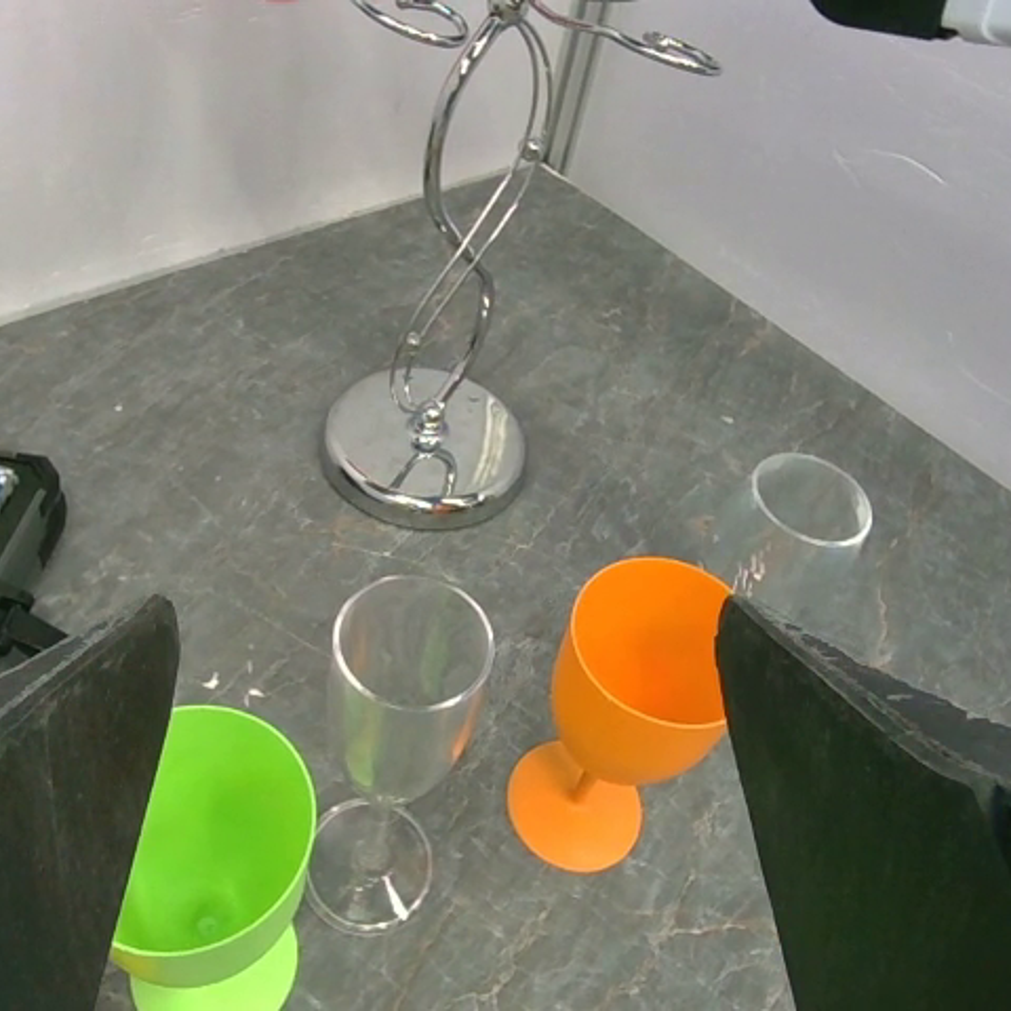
Determine the physical width of the orange goblet at pixel (664,736). 6.8 centimeters.
